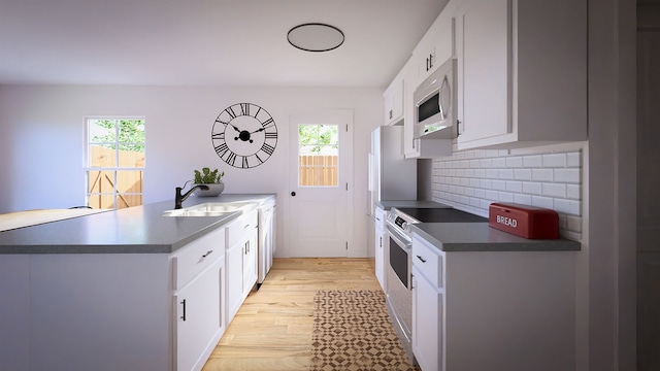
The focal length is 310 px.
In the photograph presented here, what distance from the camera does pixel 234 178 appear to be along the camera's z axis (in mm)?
4273

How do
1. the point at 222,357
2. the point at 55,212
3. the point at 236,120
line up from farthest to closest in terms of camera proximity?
the point at 236,120
the point at 55,212
the point at 222,357

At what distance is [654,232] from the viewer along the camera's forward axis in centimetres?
137

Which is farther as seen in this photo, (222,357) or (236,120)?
(236,120)

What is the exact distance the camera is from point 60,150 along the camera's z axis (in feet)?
13.9

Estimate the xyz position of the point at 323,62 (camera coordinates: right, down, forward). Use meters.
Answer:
(-0.07, -1.31, 3.34)

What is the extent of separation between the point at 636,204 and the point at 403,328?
1415 millimetres

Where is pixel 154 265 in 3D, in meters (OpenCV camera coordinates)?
(-0.74, 0.34, 1.32)

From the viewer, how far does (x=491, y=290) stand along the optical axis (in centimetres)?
140

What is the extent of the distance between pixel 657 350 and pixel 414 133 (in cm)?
177

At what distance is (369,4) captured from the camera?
2.22 metres

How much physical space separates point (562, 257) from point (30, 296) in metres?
2.28

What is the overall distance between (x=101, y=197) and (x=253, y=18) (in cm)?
352

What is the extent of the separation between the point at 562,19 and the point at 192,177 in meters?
4.17

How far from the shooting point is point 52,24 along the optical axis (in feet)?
8.29

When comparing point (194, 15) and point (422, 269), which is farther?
point (194, 15)

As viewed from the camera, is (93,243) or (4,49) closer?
(93,243)

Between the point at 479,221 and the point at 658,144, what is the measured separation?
884 millimetres

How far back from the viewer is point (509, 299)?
55.1 inches

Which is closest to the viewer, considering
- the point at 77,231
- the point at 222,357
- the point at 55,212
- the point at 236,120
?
the point at 77,231

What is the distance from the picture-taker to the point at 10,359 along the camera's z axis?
1290 millimetres

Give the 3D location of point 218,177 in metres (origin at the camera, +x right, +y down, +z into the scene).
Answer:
(-1.37, -0.09, 3.82)

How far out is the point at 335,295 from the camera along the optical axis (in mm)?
3004
